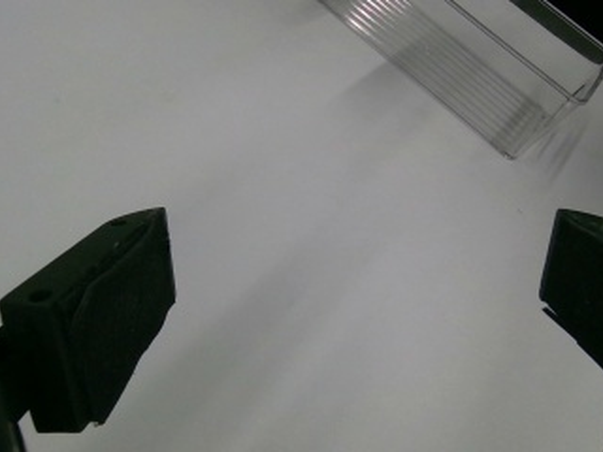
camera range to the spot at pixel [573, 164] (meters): 0.357
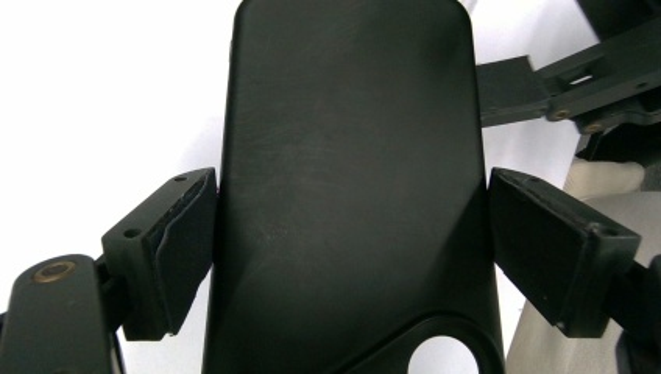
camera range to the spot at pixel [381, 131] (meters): 0.090
